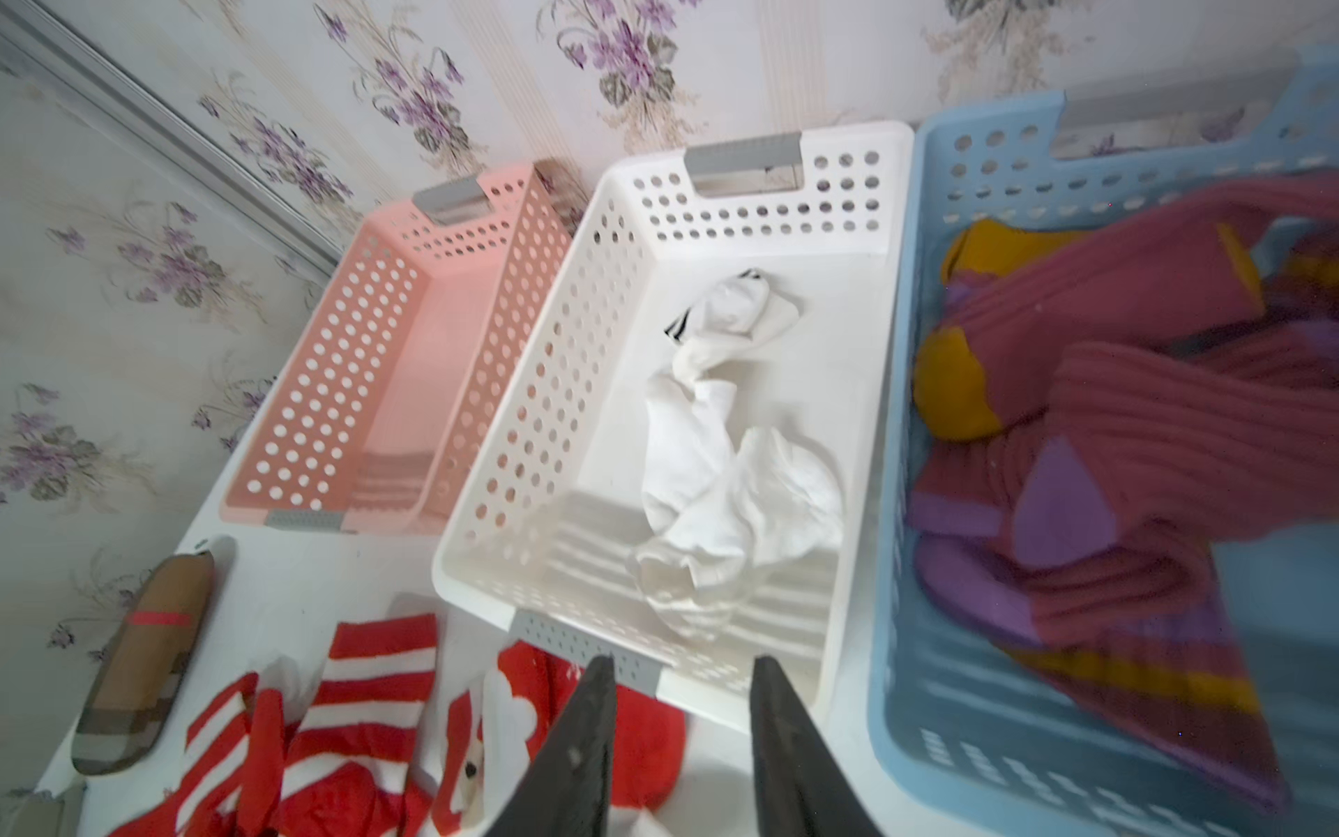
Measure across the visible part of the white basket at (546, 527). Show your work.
Physical size ≈ 30.1 cm
Edge pixels: (624, 681), (711, 147)
Size in the image = √((711 − 624)² + (681 − 147)²) = 541 px
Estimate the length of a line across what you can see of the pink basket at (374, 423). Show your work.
Physical size ≈ 29.6 cm
Edge pixels: (325, 529), (484, 173)
Size in the image = √((484 − 325)² + (529 − 173)²) = 390 px
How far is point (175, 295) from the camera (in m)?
0.53
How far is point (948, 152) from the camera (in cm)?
26.4
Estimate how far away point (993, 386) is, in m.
0.24
